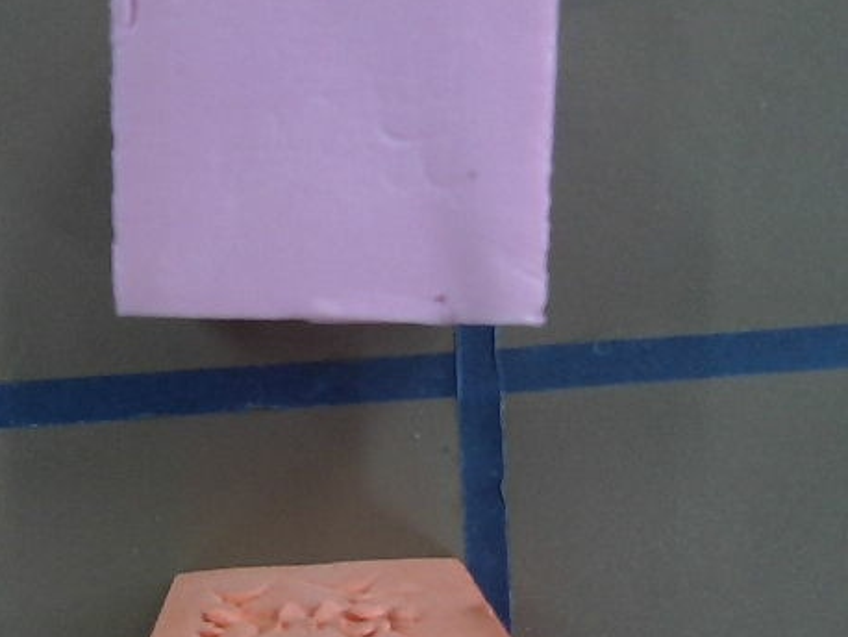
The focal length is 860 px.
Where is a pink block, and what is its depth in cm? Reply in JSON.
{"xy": [337, 67], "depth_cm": 12.0}
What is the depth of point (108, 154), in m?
0.177
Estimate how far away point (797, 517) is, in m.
0.192
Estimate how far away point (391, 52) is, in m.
0.120
